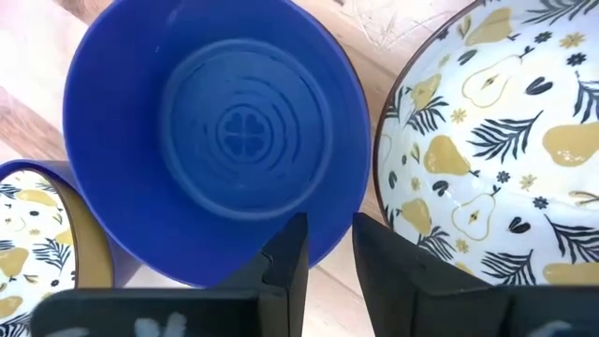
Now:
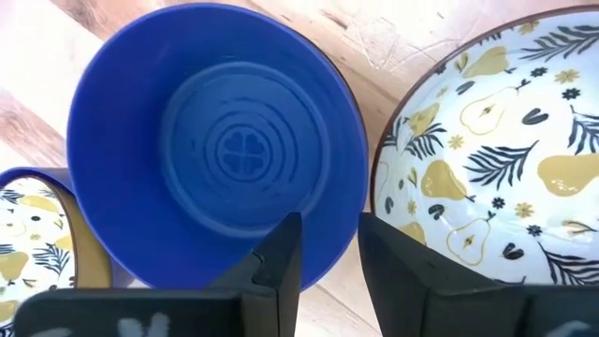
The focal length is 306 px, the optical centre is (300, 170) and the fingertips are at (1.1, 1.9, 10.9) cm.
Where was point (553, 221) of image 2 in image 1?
[560, 192]
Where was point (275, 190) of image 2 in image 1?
[278, 171]
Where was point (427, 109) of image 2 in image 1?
[428, 81]
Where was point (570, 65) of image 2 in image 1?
[576, 28]
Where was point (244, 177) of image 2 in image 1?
[246, 159]
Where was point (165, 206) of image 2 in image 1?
[165, 193]
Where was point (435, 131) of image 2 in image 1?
[437, 105]
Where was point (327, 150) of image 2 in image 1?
[327, 127]
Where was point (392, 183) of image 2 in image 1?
[395, 158]
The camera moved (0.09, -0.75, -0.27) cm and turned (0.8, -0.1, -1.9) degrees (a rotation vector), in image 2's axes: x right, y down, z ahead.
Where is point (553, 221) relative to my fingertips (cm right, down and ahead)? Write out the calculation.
In image 1: (560, 192)
Lens distortion: small
Corrected for the turn = (560, 192) rotated by (-0.8, 0.1, 1.9) degrees = (560, 205)
Parallax in y = 205 − 221 = -16 px
Pixels from centre = 205 − 170 = 35 px
Depth = (focal length × move down − pixels from centre × move ahead) / parallax = (306 × (-0.75) − 35 × (-0.27)) / (-16) = (-229.5 − (-9.45)) / (-16) = -220.05 / (-16) = 13.8 cm
Right of the camera ≈ 11.6 cm
Down from the camera ≈ 2.3 cm
From the fingertips = (right, down, depth) − fingertips = (11.6, 2.3, 13.8) − (1.1, 1.9, 10.9) = (10.5, 0.4, 2.9) cm
Between the fingers? no
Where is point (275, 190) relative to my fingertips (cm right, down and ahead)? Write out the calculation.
In image 1: (278, 171)
Lens distortion: small
Corrected for the turn = (278, 171) rotated by (-0.8, 0.1, 1.9) degrees = (278, 175)
Parallax in y = 175 − 190 = -15 px
Pixels from centre = 175 − 170 = 5 px
Depth = (focal length × move down − pixels from centre × move ahead) / parallax = (306 × (-0.75) − 5 × (-0.27)) / (-15) = (-229.5 − (-1.35)) / (-15) = -228.15 / (-15) = 15.2 cm
Right of the camera = (x − centre x) × depth / focal length = (275 − 300) × 15.2 / 306 = -1.2 cm
Down from the camera = (y − centre y) × depth / focal length = (190 − 170) × 15.2 / 306 = 1.0 cm
From the fingertips = (right, down, depth) − fingertips = (-1.2, 1.0, 15.2) − (1.1, 1.9, 10.9) = (-2.3, -0.9, 4.3) cm
Between the fingers? no
